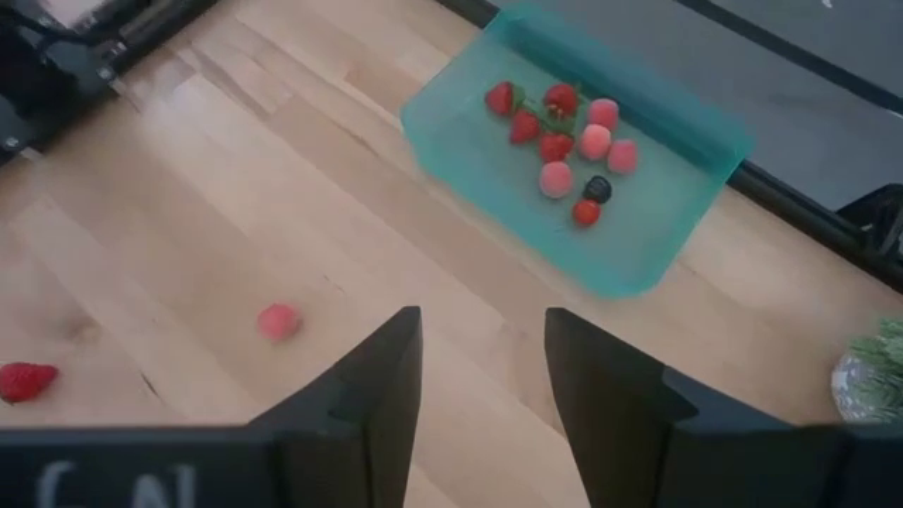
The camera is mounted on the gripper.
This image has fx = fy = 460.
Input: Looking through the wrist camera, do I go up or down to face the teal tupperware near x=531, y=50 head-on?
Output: up
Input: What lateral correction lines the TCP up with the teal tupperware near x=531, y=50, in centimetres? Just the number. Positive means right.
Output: 7.0
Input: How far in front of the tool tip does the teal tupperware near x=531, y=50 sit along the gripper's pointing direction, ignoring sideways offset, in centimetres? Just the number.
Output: 42.6
